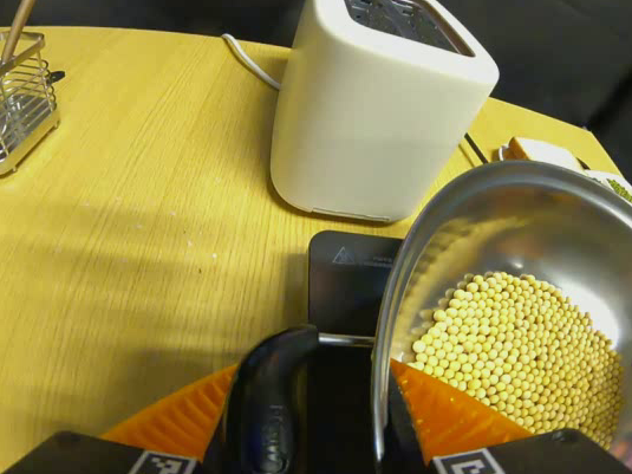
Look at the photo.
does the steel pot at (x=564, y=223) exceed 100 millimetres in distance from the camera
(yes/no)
yes
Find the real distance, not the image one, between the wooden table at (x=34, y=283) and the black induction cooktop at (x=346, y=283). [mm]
approx 209 millimetres
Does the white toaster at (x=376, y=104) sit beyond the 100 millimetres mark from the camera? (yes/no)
yes
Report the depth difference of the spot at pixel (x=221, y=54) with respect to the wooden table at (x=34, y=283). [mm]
My estimate is 215 millimetres.
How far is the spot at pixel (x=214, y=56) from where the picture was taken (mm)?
That's 415 millimetres.
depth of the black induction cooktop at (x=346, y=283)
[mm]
About 209 millimetres.
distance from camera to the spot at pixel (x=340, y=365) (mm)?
167 millimetres from the camera.
